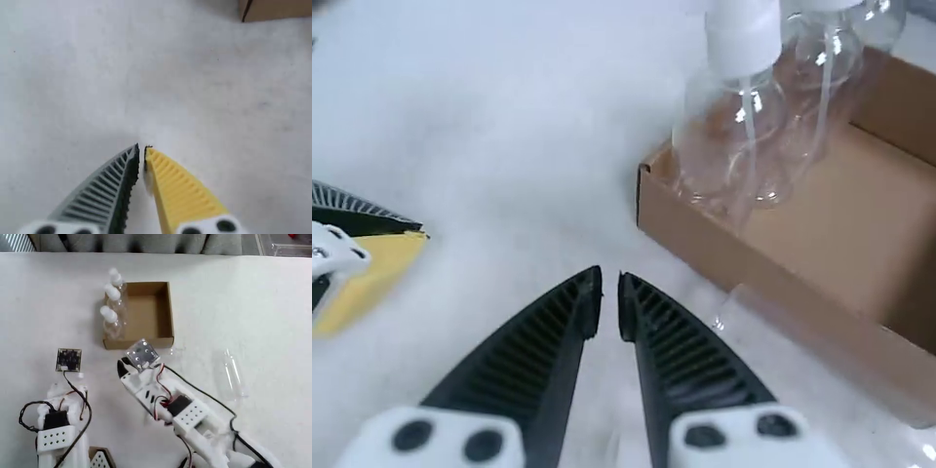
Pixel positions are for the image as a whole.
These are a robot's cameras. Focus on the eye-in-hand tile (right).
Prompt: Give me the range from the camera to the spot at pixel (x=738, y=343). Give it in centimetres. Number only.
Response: 22.8

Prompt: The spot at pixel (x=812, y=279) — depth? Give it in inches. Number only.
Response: 9.9

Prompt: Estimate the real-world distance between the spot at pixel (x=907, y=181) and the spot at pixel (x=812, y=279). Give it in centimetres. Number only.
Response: 11.0

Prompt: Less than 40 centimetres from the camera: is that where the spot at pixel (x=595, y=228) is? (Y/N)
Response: Y

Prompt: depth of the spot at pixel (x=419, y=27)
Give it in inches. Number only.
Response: 15.2

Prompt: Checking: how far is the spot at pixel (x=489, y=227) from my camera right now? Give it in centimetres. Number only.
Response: 26.4

